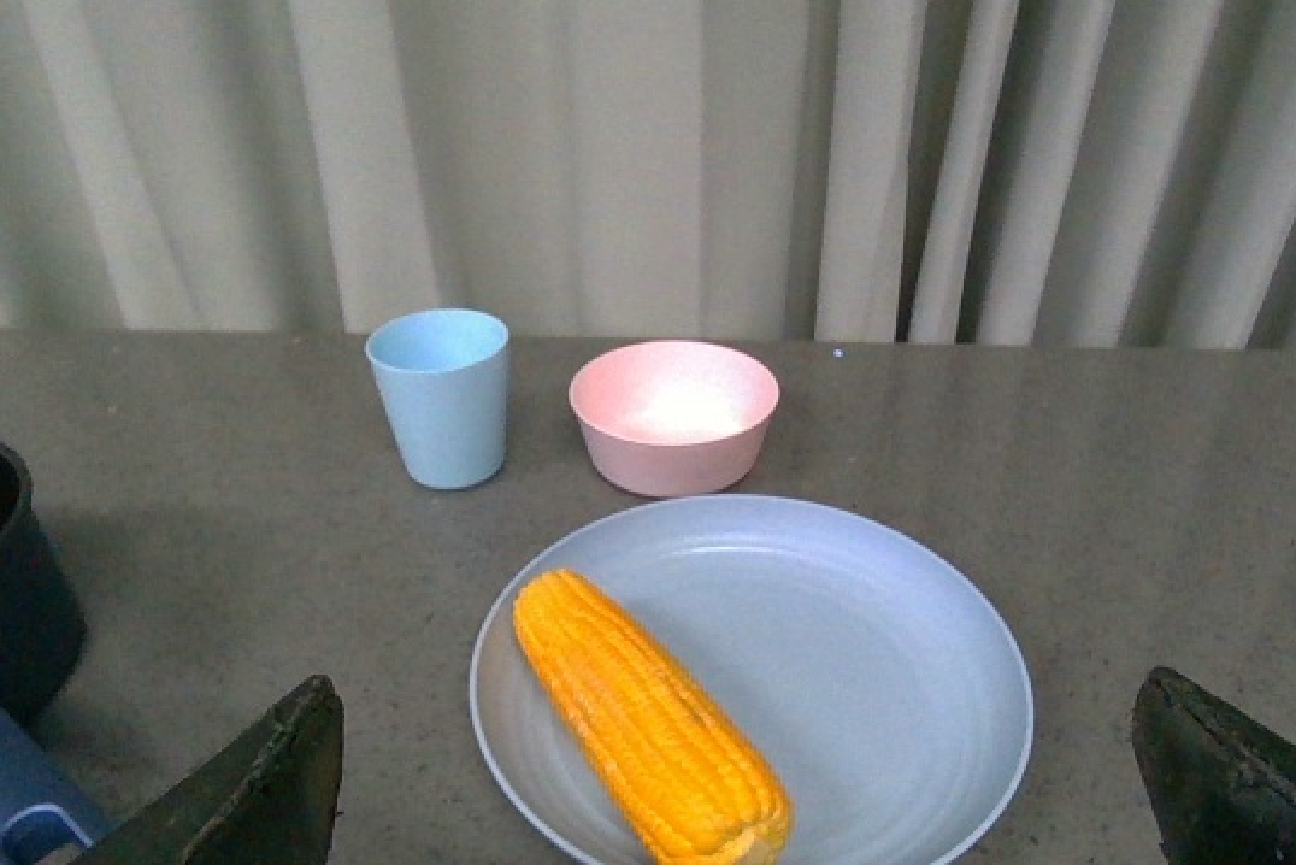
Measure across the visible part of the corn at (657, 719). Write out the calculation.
True size ≈ 4.9 cm
Opposite edges: (590, 764), (702, 689)
Size in pixels = √((702 - 590)² + (764 - 689)²) = 135 px
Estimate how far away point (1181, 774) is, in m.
0.092
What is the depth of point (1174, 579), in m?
0.480
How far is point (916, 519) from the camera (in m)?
0.521
